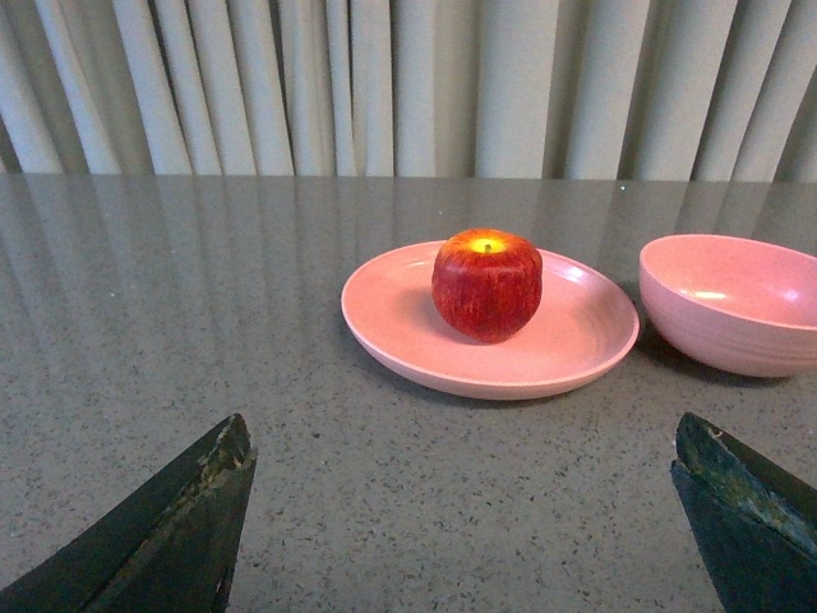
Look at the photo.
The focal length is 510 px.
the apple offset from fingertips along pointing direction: 19.6 cm
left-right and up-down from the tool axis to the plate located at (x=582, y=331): 11.1 cm right / 11.5 cm down
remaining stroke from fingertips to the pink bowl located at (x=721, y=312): 15.5 cm
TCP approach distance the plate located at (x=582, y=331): 21.7 cm
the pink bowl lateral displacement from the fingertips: 15.8 cm right
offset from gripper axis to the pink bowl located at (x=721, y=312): 15.8 cm right / 6.4 cm down
